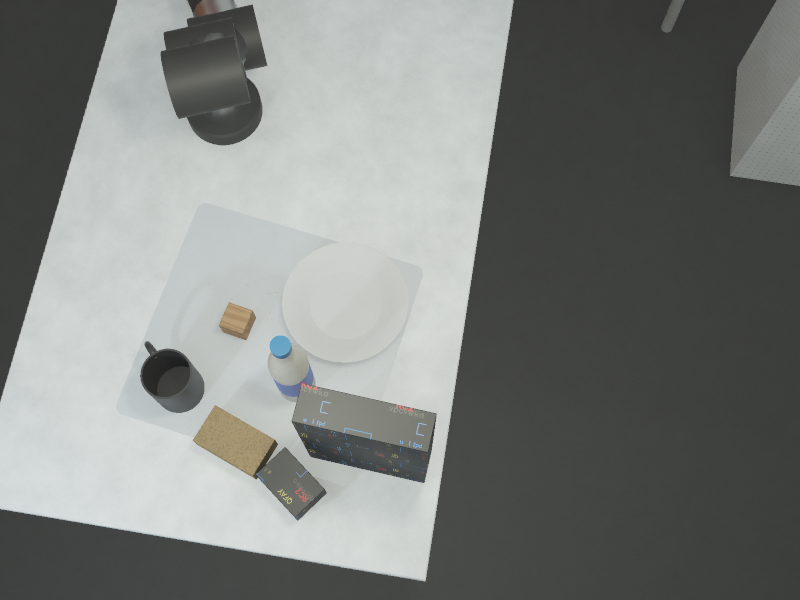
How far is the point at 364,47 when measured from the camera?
183.9 cm

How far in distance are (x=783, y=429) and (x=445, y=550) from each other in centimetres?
79.2

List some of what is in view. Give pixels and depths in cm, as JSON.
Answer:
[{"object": "cube", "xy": [237, 321], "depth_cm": 163.5}]

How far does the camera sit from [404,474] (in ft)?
5.095

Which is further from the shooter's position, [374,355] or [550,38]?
[550,38]

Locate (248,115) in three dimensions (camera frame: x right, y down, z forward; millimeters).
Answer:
(-262, -319, 1758)

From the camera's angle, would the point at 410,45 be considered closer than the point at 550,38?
Yes

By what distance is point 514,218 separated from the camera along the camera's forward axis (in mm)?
2403

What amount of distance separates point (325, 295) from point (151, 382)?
313 mm

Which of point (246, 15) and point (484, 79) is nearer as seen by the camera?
point (246, 15)

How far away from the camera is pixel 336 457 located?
154.8 cm

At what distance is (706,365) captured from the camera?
228.9cm

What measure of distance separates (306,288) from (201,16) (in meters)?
0.470

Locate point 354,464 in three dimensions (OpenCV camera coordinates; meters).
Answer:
(-0.070, 0.254, 1.574)

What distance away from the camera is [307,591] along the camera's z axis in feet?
7.026

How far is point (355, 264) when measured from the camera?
1.699m

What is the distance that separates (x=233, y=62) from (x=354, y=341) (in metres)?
0.483

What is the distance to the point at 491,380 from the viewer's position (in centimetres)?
228.1
